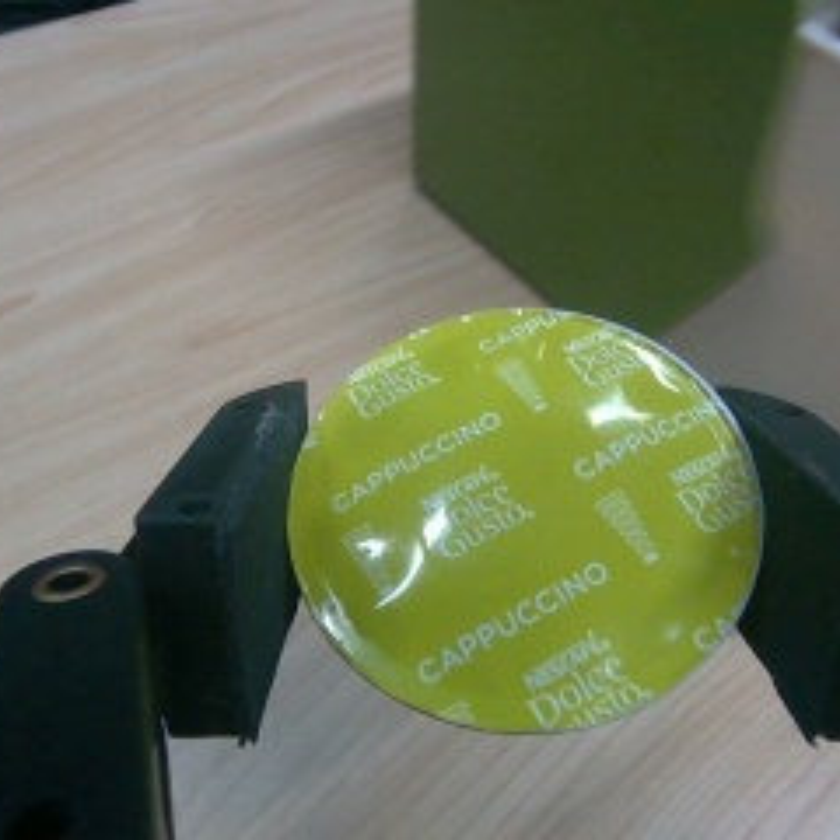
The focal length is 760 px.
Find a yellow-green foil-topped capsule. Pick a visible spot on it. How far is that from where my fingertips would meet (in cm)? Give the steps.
Where the fingertips would meet: pixel (502, 471), depth ≈ 11.4 cm
Yellow-green foil-topped capsule: pixel (526, 502), depth ≈ 7.6 cm
Ahead = object depth − fingertip depth = 7.6 − 11.4 = -3.8 cm
Right of the fingertips ≈ -0.1 cm
Down from the fingertips ≈ 0.1 cm
Straight-line distance = √(ahead² + right² + down²) = √((-3.8)² + (-0.1)² + 0.1²) = 3.8 cm
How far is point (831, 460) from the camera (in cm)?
7.9
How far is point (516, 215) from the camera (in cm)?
25.7
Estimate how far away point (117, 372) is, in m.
0.245
